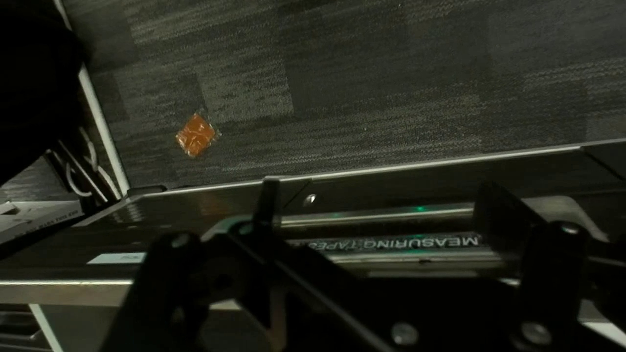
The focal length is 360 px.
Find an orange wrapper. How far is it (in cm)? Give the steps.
Pixel: (195, 135)
Opposite edges: (184, 126), (208, 147)
Span in the image = √((208 - 184)² + (147 - 126)²) = 32 px
Physical span ≈ 11.5 cm
Depth = focal length · physical span / span in the image = 360 · 11.5 / 32 = 129.4 cm
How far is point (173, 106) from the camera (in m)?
1.26
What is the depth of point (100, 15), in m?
1.26
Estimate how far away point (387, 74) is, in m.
1.02
